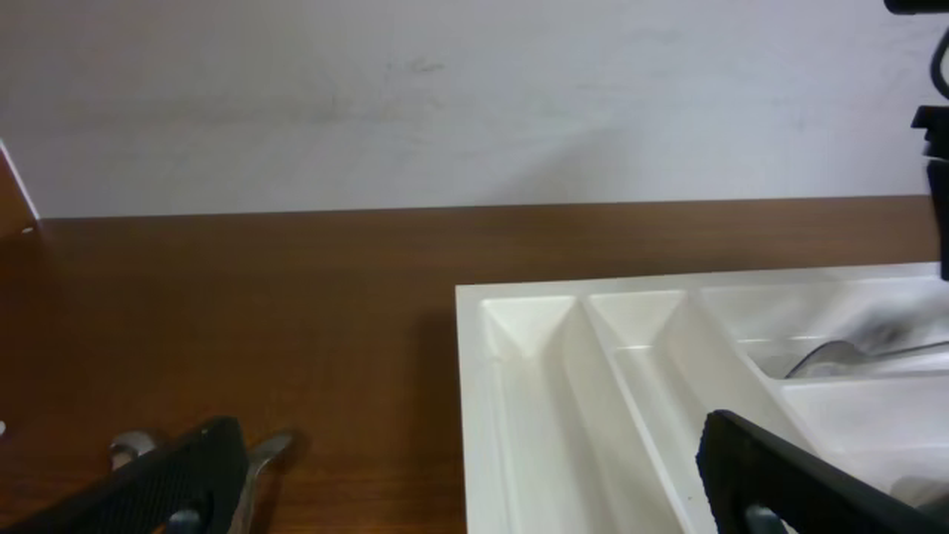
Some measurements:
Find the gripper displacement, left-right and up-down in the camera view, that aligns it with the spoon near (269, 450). 12.6 centimeters to the left / 15.5 centimeters down.
